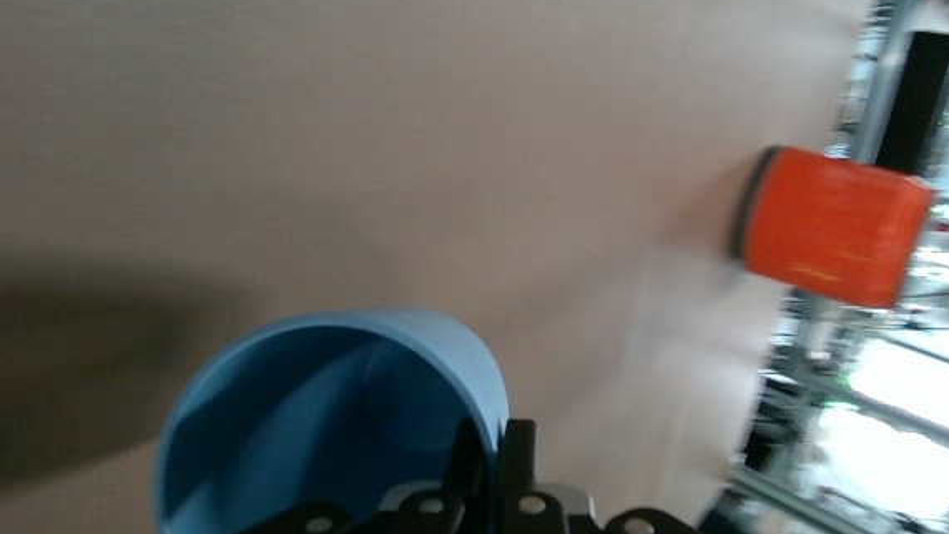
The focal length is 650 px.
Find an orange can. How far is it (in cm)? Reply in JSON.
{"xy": [828, 227], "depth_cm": 77.0}
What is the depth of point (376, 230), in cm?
31.2
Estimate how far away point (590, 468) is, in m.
0.66
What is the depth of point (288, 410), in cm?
19.3
